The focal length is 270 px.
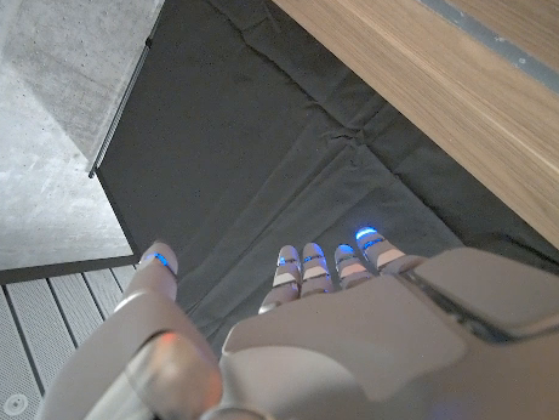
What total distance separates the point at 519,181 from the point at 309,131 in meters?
0.397

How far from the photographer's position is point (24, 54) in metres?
0.702

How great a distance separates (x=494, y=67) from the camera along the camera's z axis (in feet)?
0.898

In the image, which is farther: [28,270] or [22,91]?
[28,270]

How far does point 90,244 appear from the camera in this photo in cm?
146.1

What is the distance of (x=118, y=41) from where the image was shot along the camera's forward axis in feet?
2.857

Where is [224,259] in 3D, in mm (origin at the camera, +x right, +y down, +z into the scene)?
(-164, 134, 773)

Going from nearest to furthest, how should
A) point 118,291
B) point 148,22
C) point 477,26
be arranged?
point 477,26, point 148,22, point 118,291

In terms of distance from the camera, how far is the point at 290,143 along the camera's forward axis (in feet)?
2.303

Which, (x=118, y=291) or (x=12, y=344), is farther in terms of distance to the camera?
(x=118, y=291)

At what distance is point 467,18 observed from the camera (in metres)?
0.256

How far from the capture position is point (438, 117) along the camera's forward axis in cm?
42.4

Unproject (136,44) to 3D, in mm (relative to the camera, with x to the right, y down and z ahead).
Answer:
(-511, -540, 920)

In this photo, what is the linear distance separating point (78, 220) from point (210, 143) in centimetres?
99.1

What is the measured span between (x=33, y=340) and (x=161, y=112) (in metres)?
1.140

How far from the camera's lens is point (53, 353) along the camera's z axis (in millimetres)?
1090

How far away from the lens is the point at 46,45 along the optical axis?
0.728 metres

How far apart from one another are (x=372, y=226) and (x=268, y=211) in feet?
0.834

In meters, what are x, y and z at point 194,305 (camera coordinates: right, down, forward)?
(-0.270, 0.277, 0.805)

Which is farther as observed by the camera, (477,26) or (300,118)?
(300,118)

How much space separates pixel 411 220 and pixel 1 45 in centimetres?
111.6

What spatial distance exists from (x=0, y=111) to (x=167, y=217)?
1.959ft

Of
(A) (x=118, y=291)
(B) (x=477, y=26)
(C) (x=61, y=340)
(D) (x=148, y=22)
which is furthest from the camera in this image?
(A) (x=118, y=291)
